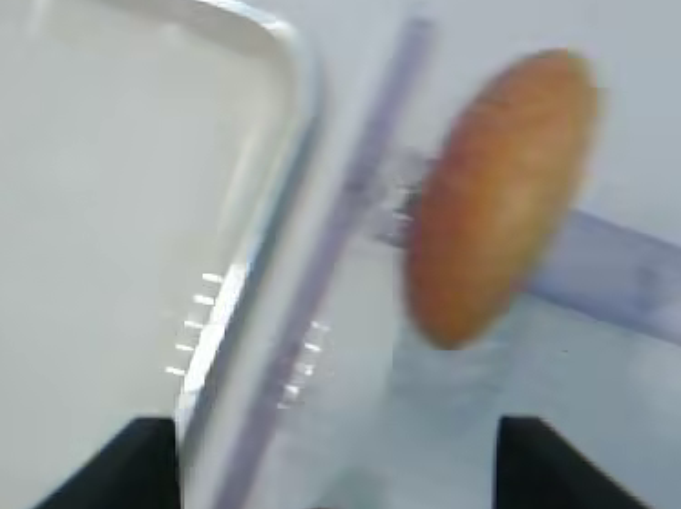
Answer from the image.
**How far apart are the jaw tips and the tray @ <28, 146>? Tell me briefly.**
Close to 23.3 cm.

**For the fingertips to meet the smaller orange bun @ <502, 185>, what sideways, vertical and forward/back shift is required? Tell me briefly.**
Estimate: 4.3 cm right, 1.0 cm up and 11.8 cm forward.

